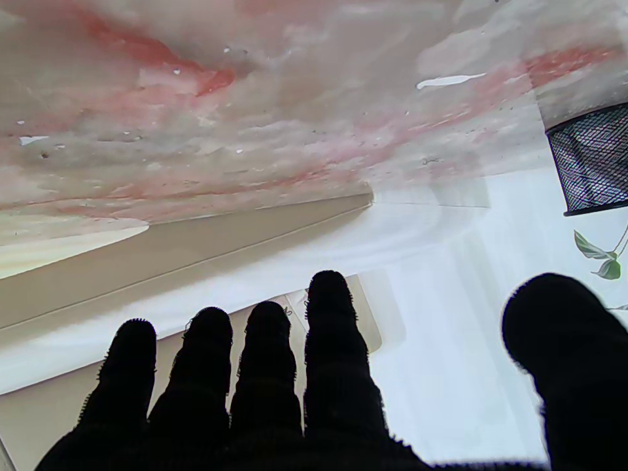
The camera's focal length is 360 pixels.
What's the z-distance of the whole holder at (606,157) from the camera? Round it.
Around 40 cm.

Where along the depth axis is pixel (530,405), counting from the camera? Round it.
Around 67 cm.

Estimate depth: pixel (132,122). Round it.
Around 18 cm.

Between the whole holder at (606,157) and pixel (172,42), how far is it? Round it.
Around 44 cm.

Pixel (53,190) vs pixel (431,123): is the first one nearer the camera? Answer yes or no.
Yes.

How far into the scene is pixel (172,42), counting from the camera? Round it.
Around 13 cm.

